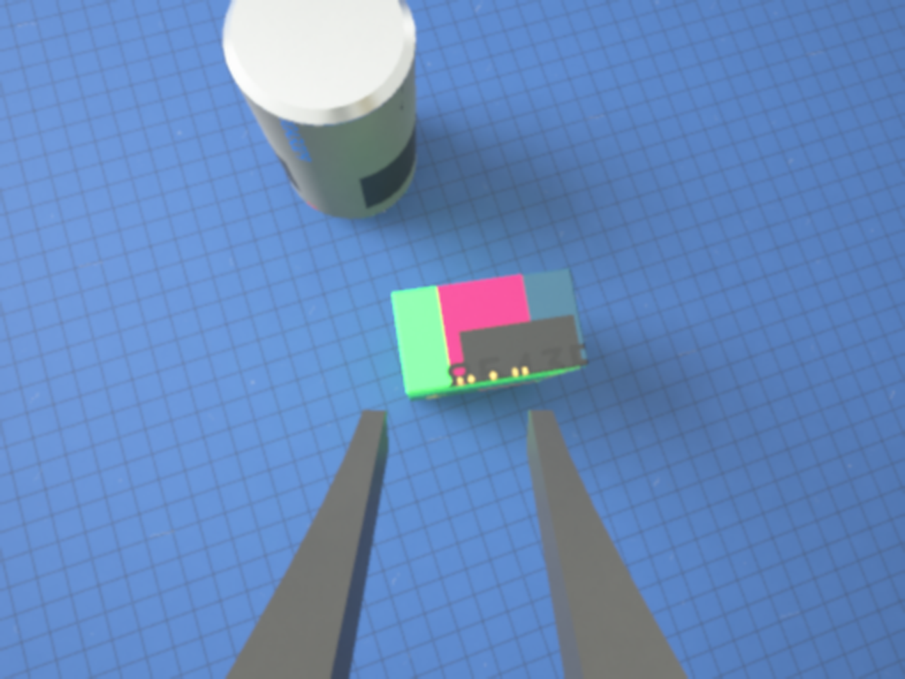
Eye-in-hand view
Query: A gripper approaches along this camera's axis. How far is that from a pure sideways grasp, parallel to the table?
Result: approximately 81°
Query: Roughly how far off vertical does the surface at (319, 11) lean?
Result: approximately 90°
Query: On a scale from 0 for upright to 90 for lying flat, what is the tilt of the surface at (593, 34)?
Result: approximately 90°
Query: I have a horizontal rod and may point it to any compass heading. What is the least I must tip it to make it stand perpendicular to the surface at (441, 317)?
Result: approximately 90°
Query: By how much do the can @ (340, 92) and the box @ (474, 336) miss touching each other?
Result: approximately 6.7 cm
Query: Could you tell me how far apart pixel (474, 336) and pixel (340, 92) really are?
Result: approximately 10.5 cm
